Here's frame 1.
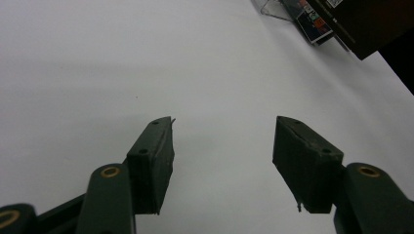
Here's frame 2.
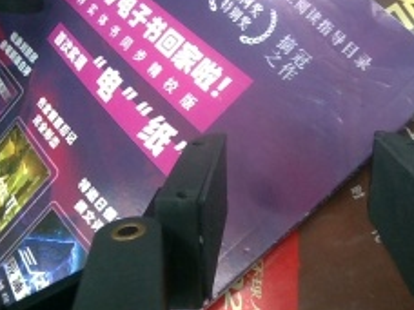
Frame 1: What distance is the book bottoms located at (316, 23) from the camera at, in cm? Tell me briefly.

I'd say 32.8 centimetres.

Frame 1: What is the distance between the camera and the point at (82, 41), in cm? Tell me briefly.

The camera is 14.9 centimetres from the point at (82, 41).

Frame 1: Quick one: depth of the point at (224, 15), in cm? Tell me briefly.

It's roughly 25.4 centimetres from the lens.

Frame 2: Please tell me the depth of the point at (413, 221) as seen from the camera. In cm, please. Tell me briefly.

It's 6.8 centimetres away.

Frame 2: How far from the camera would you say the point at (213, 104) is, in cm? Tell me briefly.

The point at (213, 104) sits about 13.1 centimetres away.

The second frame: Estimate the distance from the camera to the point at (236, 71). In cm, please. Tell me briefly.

Approximately 12.8 centimetres.

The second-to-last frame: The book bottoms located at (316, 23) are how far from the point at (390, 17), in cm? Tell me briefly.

About 9.2 centimetres.

